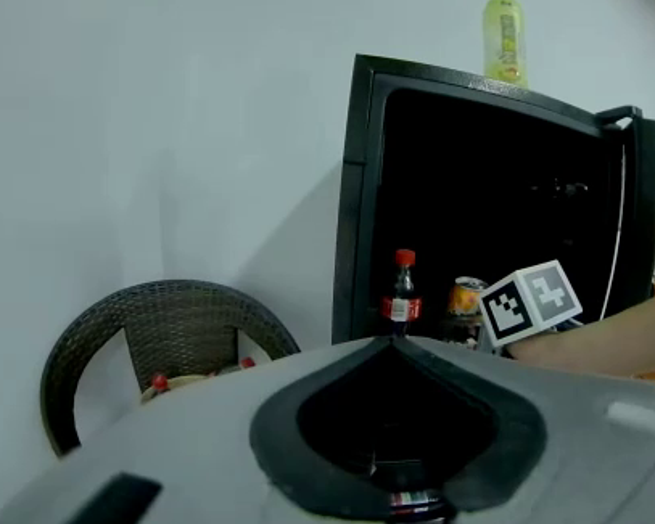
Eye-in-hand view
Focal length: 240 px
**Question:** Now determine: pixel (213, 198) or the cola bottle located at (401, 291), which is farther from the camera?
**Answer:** Pixel (213, 198)

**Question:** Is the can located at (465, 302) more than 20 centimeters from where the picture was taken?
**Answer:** Yes

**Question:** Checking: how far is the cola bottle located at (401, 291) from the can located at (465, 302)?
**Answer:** Approx. 10.2 centimeters

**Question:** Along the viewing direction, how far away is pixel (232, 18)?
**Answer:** Approx. 48.0 centimeters

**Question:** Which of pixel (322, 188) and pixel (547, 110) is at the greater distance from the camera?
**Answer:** Pixel (322, 188)

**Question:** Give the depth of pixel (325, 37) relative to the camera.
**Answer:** Approx. 49.0 centimeters

